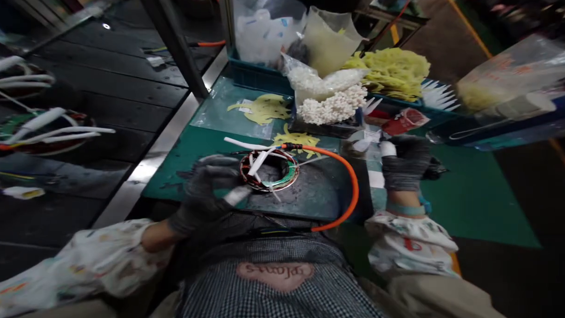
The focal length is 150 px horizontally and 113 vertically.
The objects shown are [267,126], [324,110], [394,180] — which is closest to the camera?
[394,180]

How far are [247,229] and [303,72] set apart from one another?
1.736 ft

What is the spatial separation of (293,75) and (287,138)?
0.590 ft

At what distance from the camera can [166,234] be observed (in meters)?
0.20

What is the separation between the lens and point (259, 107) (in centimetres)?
42.5

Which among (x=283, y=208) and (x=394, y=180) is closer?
(x=394, y=180)

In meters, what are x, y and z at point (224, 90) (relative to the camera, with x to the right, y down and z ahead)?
(-0.173, -0.266, 0.429)

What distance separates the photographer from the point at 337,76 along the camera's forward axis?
0.29 m

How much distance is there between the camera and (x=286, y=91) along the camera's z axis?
45.4 cm

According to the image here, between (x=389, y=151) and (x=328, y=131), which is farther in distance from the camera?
(x=328, y=131)

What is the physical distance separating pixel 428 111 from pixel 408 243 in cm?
49.5

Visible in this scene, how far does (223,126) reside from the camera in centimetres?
37.5

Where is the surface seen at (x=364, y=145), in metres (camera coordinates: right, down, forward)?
(0.218, -0.049, 0.396)

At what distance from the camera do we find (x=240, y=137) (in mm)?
378

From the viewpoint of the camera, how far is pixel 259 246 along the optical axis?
1.087 ft

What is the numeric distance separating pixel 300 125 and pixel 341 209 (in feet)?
0.98

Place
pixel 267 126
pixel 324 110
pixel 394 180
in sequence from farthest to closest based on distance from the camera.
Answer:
pixel 267 126, pixel 324 110, pixel 394 180

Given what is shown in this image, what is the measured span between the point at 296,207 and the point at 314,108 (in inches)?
11.23

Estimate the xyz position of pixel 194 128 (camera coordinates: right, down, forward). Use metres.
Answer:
(-0.217, -0.099, 0.355)

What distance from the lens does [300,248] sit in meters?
0.34

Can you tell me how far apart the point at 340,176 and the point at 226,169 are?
0.974 ft

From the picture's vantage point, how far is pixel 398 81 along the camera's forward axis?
0.38 meters
